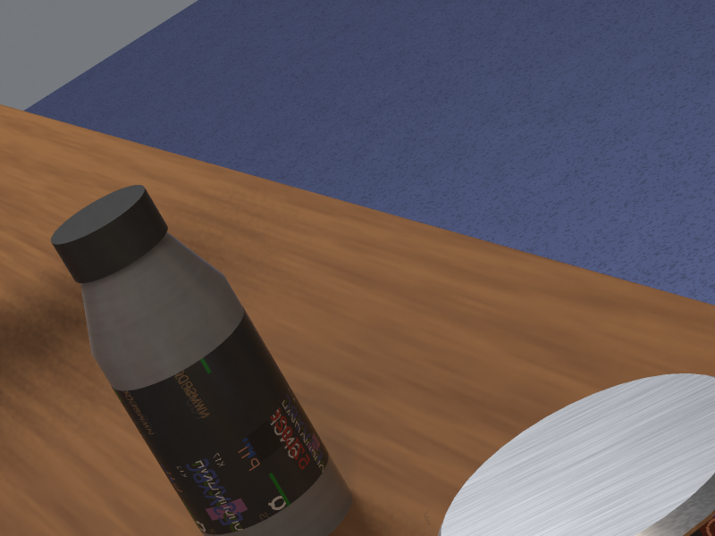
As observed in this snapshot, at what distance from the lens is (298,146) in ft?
12.48

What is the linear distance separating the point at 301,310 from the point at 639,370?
20.9cm

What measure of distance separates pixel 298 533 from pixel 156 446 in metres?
0.05

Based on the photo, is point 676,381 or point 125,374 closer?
point 676,381

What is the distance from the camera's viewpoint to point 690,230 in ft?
8.75

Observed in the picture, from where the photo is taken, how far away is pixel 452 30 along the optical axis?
3.97 metres

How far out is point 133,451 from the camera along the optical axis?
2.567 ft

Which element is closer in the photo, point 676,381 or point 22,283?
point 676,381

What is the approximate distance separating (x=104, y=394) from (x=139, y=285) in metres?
0.24

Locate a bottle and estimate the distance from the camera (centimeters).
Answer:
(197, 376), 62.4 centimeters

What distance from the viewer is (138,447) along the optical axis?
78.4 centimetres

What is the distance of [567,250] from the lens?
2.80 metres

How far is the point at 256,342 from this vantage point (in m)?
0.64

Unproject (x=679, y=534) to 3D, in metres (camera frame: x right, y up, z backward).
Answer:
(0.069, -0.057, -0.484)

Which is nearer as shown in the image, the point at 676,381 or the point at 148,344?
the point at 676,381

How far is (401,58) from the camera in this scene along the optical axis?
397.3cm

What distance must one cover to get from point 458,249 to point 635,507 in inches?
12.19

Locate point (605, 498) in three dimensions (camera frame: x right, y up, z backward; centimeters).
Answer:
(5.5, -5.1, -50.7)
